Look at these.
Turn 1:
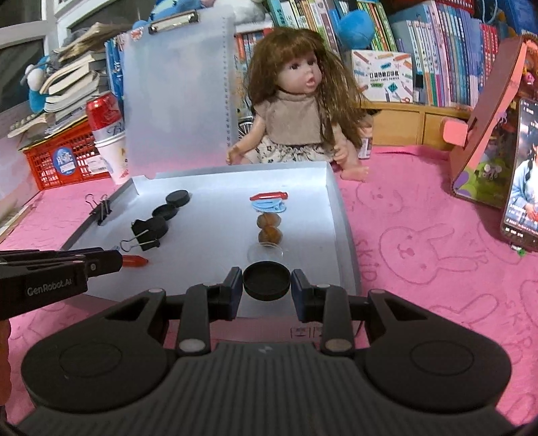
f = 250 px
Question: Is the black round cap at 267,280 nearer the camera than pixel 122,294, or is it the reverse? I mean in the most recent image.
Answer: The black round cap at 267,280 is closer.

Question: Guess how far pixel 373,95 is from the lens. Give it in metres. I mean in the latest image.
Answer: About 0.378 m from the camera.

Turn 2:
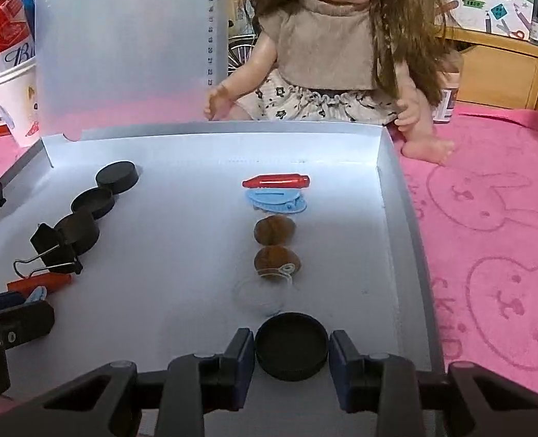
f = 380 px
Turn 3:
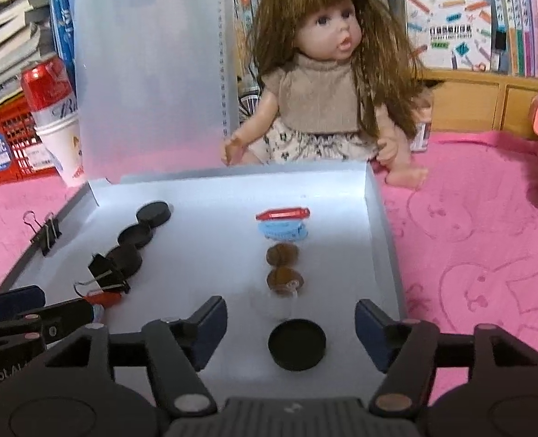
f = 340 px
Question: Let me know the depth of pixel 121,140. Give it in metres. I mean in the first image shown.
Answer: Pixel 121,140 sits about 0.394 m away.

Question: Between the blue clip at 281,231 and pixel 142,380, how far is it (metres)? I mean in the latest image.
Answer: Around 0.152 m, point to point.

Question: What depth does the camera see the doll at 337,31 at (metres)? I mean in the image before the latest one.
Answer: It's 0.286 m away.

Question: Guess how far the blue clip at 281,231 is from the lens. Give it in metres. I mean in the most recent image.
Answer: I'd estimate 0.271 m.

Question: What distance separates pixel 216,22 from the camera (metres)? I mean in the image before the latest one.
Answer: Somewhere near 0.313 m.

